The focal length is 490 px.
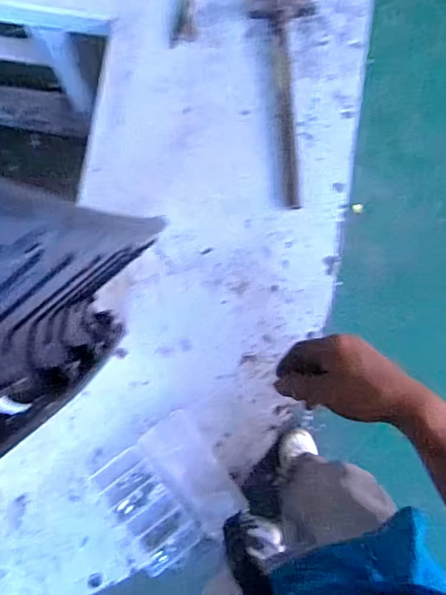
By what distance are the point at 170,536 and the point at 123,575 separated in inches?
3.94

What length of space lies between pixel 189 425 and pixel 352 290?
2.304 ft

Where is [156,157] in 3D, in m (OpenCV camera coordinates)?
(-0.127, -0.267, 0.963)

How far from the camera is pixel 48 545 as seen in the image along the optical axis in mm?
827

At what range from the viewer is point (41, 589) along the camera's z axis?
0.82 m

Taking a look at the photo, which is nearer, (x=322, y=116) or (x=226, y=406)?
(x=226, y=406)

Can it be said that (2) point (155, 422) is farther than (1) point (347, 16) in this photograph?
No

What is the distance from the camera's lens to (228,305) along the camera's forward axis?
0.91 m

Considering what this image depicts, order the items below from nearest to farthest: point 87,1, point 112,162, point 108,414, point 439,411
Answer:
point 439,411 → point 108,414 → point 112,162 → point 87,1

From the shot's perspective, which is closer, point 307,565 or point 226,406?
point 307,565

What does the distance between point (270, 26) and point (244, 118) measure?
0.22 meters

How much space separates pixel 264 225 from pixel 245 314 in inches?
6.85

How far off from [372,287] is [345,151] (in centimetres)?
46.3

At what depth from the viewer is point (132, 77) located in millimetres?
988

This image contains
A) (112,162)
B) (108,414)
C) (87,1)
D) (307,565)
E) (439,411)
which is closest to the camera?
(439,411)

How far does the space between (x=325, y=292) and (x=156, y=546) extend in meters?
0.54

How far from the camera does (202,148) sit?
967 mm

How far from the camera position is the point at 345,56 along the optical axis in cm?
100.9

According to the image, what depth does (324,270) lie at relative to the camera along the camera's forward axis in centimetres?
92.3

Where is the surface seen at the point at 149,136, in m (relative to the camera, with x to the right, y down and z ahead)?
(-0.140, -0.307, 0.968)

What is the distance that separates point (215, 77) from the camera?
1.00 meters

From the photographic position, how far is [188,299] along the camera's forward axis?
91.4 cm

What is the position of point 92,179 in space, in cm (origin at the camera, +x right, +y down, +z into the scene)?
(-24.9, -22.4, 95.9)
